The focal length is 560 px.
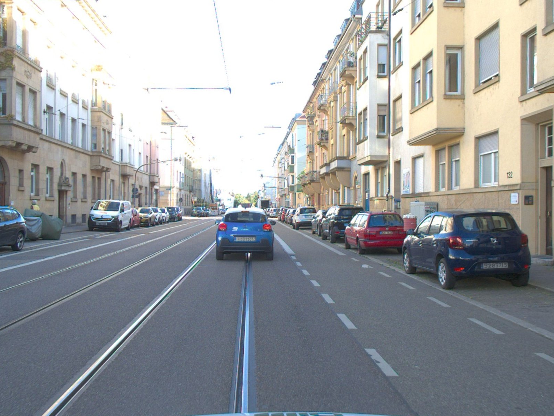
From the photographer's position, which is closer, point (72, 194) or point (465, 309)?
point (465, 309)

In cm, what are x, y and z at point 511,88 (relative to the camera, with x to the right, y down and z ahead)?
(694, -336, 1664)

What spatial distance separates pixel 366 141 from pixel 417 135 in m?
9.95

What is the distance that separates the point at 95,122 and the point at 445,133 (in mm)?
30669

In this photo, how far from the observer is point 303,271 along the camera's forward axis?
45.0ft

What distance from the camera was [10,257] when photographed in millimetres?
17812

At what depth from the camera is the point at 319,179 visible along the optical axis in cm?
6129

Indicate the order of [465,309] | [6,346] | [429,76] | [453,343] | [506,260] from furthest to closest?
[429,76]
[506,260]
[465,309]
[453,343]
[6,346]

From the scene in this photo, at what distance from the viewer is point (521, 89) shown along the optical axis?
16.0 metres

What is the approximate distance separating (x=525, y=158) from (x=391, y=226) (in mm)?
4803

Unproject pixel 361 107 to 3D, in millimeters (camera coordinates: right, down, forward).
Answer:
(5070, -5734, 33607)

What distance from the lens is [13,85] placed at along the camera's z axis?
27.1 metres

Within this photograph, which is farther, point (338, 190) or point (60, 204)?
point (338, 190)

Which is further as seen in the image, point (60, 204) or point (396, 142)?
point (60, 204)

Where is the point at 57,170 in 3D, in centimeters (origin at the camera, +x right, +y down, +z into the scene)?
(-1398, -225, 3540)

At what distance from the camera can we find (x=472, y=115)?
19.5 meters

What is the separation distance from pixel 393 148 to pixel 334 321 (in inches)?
933

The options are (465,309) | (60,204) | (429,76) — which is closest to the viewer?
(465,309)

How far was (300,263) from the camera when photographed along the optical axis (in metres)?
15.6

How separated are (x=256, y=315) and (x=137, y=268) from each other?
682cm

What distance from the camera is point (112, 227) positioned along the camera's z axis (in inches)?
1383

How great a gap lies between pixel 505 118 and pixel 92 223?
2612 centimetres

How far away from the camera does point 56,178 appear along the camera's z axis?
35311 mm
